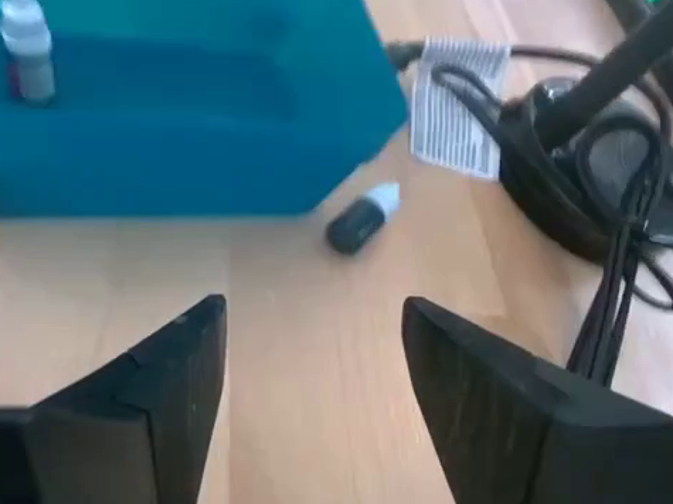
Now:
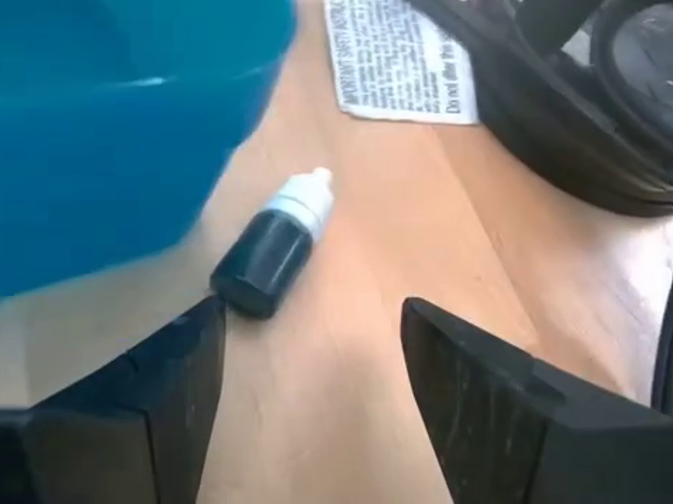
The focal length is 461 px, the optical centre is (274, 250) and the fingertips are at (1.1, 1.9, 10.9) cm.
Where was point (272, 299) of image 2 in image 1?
[357, 246]
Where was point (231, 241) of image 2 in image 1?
[337, 213]
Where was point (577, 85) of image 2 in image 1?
[564, 171]
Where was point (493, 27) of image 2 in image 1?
[517, 126]
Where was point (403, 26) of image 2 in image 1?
[459, 113]
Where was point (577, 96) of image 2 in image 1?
[563, 179]
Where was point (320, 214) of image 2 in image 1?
[392, 207]
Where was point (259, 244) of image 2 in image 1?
[355, 214]
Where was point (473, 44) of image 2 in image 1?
[499, 138]
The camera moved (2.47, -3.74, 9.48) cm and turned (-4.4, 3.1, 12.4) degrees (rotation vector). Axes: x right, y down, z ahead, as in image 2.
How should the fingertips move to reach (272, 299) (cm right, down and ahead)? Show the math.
In image 1: (357, 246)
Lens distortion: small
Corrected for the turn = (357, 246) rotated by (4.4, -3.1, -12.4) degrees = (325, 196)
Shift in y = 196 - 299 = -103 px
Pixels from centre = 196 - 250 = -54 px
Depth = (focal length · move down - pixels from centre · move ahead) / shift = (461 · (-3.74) - (-54) · 9.48) / (-103) = (-1724.14 - (-511.92)) / (-103) = -1212.22 / (-103) = 11.8 cm
Right of the camera = (x - centre x) · depth / focal length = (272 - 274) · 11.8 / 461 = -0.1 cm
Down from the camera = (y - centre y) · depth / focal length = (299 - 250) · 11.8 / 461 = 1.3 cm
Offset = (right, down, depth) - fingertips = (-0.1, 1.3, 11.8) - (1.1, 1.9, 10.9) = (-1.2, -0.6, 0.9) cm
Between the fingers? maybe
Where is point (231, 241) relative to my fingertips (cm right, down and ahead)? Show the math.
In image 1: (337, 213)
Lens distortion: small
Corrected for the turn = (337, 213) rotated by (4.4, -3.1, -12.4) degrees = (299, 168)
Shift in y = 168 - 241 = -73 px
Pixels from centre = 168 - 250 = -82 px
Depth = (focal length · move down - pixels from centre · move ahead) / shift = (461 · (-3.74) - (-82) · 9.48) / (-73) = (-1724.14 - (-777.36)) / (-73) = -946.78 / (-73) = 13.0 cm
Right of the camera = (x - centre x) · depth / focal length = (231 - 274) · 13.0 / 461 = -1.2 cm
Down from the camera = (y - centre y) · depth / focal length = (241 - 250) · 13.0 / 461 = -0.3 cm
Offset = (right, down, depth) - fingertips = (-1.2, -0.3, 13.0) - (1.1, 1.9, 10.9) = (-2.3, -2.2, 2.1) cm
Between the fingers? no
